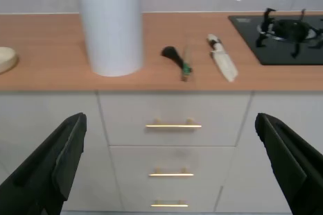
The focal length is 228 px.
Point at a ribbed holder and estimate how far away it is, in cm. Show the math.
Location: (110, 38)
Edges: (85, 38), (141, 36)
Span in pixels = √((141 − 85)² + (38 − 36)²) = 56 px
Actual span ≈ 12.2 cm
Depth = focal length × actual span / span in pixels = 228 × 12.2 / 56 = 49.7 cm
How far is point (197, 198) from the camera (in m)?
0.876
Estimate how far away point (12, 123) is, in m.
0.618
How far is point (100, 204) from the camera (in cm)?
92.8
